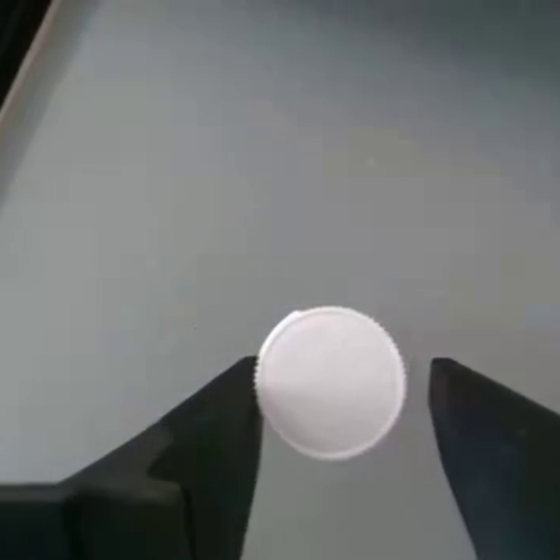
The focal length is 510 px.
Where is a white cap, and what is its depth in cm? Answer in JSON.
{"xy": [331, 382], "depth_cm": 8.5}
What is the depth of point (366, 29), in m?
0.161
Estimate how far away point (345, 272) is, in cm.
15.4
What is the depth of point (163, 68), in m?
0.173
